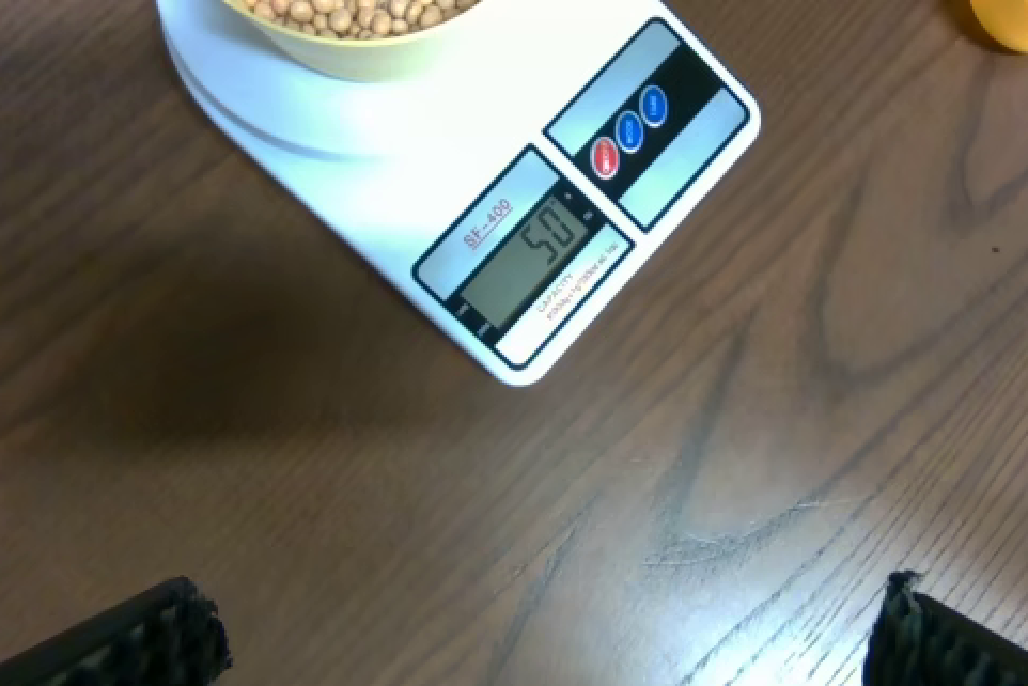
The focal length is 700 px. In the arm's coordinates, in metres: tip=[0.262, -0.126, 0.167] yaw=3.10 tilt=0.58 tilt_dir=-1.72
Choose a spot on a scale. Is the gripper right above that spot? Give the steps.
Scale: pixel (567, 236)
Going straight down, the gripper lands at: (514, 527)
Offset right in the image ≈ 0.017 m
Offset up in the image ≈ 0.110 m
Image right, in the arm's axes = (cos(yaw), sin(yaw)) = (cos(3.10), sin(3.10)) = (-0.999, 0.042)
Image up, in the arm's axes = (-sin(yaw), cos(yaw)) = (-0.042, -0.999)
Move = offset right × image right + offset up × image up = 0.017 × (-0.999, 0.042) + 0.110 × (-0.042, -0.999) = (-0.022, -0.109) m
Goal = tip + move = (0.262, -0.126) + (-0.022, -0.109) = (0.240, -0.235) m
Length of the move = √((-0.022)² + (-0.109)²) = 0.111 m
Lined up (within 0.02 m)? 0.111 ≥ 0.02, so no
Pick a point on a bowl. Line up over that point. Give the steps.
Bowl: pixel (343, 50)
Going straight down, the gripper lands at: (514, 527)
Offset right in the image ≈ -0.055 m
Offset up in the image ≈ 0.142 m
Image right, in the arm's axes = (cos(yaw), sin(yaw)) = (cos(3.10), sin(3.10)) = (-0.999, 0.042)
Image up, in the arm's axes = (-sin(yaw), cos(yaw)) = (-0.042, -0.999)
Move = offset right × image right + offset up × image up = -0.055 × (-0.999, 0.042) + 0.142 × (-0.042, -0.999) = (0.049, -0.144) m
Goal = tip + move = (0.262, -0.126) + (0.049, -0.144) = (0.311, -0.270) m
Length of the move = √(0.049² + (-0.144)²) = 0.152 m
Lined up already (within 0.02 m)? 0.152 ≥ 0.02, so no
